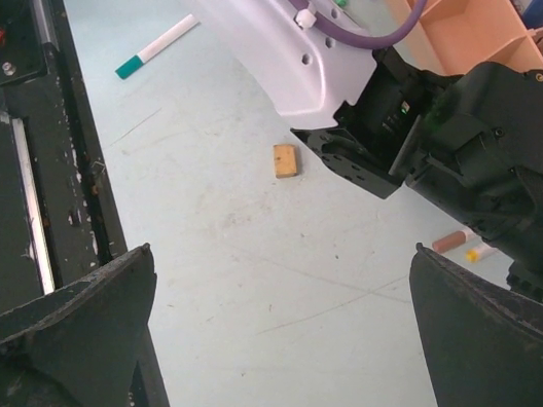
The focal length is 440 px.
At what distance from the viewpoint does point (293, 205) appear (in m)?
0.444

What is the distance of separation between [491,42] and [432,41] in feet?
0.189

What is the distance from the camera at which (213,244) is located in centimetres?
43.9

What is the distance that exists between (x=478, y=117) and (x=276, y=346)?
279mm

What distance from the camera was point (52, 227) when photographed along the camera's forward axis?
0.454 metres

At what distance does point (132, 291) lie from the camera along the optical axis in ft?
0.412

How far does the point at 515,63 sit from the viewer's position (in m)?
0.401

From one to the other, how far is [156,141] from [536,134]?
36.5cm

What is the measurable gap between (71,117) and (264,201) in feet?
0.771

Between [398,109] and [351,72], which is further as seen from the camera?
[398,109]

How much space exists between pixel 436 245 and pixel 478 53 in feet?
0.680

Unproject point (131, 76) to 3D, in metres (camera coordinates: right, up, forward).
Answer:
(-0.156, 0.142, 0.499)

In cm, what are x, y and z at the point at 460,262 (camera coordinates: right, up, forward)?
(18.0, -5.6, 41.5)

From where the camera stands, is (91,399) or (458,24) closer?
(91,399)

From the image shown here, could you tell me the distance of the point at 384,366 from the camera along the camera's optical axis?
0.395 meters

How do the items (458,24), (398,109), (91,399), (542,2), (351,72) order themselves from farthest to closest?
(458,24), (542,2), (398,109), (351,72), (91,399)

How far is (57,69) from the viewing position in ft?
1.663

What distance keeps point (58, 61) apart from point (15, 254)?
0.732ft

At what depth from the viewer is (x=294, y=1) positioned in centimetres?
22.5

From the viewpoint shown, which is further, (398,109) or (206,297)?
(206,297)

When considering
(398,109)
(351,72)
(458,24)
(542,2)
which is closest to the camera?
(351,72)

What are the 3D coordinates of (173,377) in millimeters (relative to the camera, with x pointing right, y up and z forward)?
(-89, -159, 407)

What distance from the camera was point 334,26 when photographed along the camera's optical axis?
0.234m
